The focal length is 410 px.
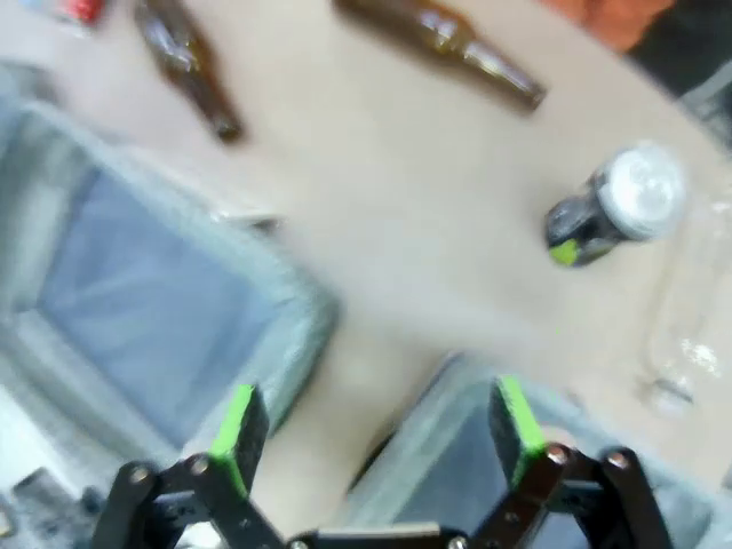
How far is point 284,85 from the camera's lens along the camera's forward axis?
1.086 ft

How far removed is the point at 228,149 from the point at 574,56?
0.339 metres

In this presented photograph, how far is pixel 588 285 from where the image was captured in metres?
0.313

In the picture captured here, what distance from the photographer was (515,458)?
10.2 cm

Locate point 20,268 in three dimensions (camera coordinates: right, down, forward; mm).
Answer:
(-329, -16, 297)

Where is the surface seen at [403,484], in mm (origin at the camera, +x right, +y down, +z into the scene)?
(29, 156, 300)

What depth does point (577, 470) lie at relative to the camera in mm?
88

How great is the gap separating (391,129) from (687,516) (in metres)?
0.427

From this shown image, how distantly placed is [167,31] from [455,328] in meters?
0.362

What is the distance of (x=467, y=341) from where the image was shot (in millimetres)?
315

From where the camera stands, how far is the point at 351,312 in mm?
319

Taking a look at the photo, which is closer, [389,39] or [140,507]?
[140,507]

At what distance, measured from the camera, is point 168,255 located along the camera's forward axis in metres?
0.321

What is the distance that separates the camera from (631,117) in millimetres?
322

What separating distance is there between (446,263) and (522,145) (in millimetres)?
123

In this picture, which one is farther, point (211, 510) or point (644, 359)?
point (644, 359)

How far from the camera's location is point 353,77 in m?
0.330

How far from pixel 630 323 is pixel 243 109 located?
386 millimetres

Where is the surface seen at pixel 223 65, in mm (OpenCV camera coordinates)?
(-133, -204, 334)

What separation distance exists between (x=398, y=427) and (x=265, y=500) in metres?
0.131

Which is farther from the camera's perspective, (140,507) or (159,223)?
(159,223)
